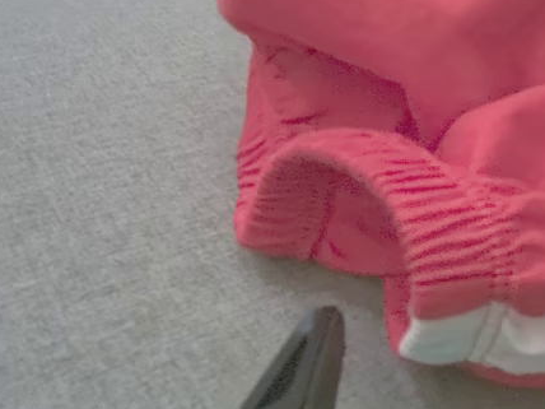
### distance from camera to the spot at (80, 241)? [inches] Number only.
6

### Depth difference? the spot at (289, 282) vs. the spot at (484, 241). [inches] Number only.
2

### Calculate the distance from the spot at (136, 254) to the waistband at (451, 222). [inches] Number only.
3

